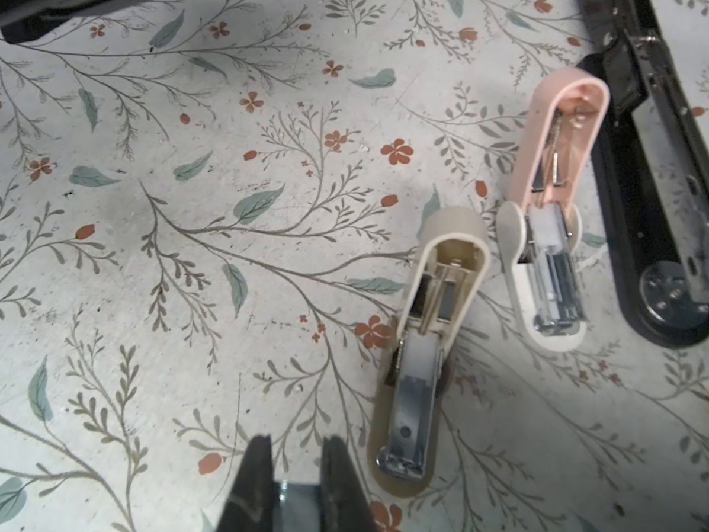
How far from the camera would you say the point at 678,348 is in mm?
205

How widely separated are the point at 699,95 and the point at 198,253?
0.293 meters

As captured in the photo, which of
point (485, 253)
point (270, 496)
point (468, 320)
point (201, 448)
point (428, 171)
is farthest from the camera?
point (428, 171)

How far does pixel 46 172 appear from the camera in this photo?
0.692 feet

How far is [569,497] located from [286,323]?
0.135m

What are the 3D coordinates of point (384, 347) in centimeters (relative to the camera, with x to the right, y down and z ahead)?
(1.3, 3.5, 19.7)

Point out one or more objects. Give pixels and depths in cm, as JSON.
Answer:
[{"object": "beige stapler", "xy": [427, 355], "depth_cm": 17.6}, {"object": "pink stapler", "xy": [551, 195], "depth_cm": 19.7}, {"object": "long black stapler", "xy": [661, 163], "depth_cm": 20.5}]

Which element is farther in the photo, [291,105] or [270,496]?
[291,105]

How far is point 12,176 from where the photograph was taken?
0.209 metres

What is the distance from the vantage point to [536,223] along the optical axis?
0.649 ft

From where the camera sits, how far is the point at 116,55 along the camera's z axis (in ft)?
0.781

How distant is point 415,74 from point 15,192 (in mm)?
249

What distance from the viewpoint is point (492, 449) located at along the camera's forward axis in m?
0.188

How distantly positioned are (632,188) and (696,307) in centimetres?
5.7

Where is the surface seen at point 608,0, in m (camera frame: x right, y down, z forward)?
(0.141, -0.141, 0.235)

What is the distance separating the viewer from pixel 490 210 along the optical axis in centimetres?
22.1

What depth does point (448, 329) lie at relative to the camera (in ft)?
0.558

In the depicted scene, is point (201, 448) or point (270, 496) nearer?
point (270, 496)
